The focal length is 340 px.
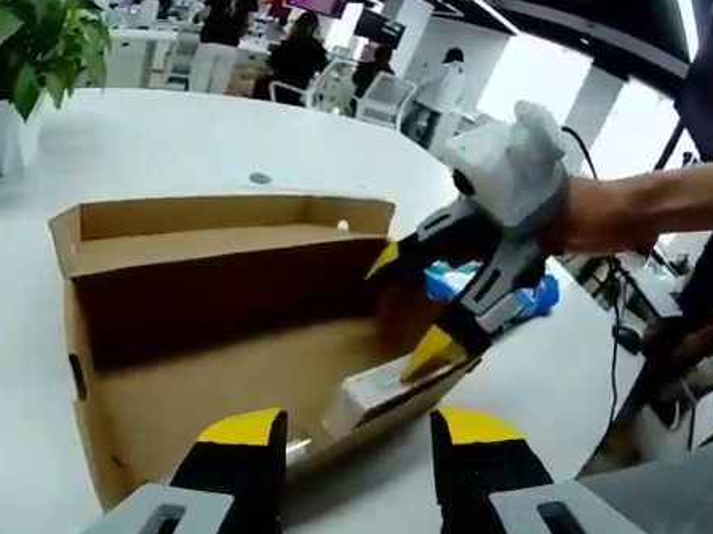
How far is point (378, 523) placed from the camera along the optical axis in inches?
7.68

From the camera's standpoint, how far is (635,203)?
177 millimetres

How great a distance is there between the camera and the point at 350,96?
9.857 feet

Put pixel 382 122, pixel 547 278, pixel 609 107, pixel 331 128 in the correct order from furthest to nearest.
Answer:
pixel 609 107, pixel 382 122, pixel 331 128, pixel 547 278

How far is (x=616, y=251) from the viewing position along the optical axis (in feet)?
0.66

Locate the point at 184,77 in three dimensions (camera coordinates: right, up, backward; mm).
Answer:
(-1490, 1625, -2309)

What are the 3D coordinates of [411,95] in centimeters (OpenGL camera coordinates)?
(53.2, 167.5, -296.9)

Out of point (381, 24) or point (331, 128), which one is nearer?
point (331, 128)

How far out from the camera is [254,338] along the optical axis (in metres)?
0.29

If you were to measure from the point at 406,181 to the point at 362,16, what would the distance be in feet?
11.18

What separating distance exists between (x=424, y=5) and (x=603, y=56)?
362.3 cm

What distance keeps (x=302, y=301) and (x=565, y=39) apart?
583.3cm

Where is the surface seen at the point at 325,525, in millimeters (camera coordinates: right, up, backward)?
(-23, -179, -184)

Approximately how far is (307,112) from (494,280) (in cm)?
97.0

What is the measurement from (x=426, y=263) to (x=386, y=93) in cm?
302.3

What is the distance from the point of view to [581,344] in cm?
48.8

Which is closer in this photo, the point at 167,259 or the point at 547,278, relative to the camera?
the point at 167,259

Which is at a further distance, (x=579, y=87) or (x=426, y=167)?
(x=579, y=87)

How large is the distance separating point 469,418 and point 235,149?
633mm

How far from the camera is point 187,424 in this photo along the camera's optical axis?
0.20 meters

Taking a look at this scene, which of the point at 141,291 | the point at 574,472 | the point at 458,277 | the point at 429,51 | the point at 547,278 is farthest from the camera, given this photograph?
the point at 429,51

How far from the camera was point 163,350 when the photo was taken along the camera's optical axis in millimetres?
242

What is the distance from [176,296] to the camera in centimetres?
22.6
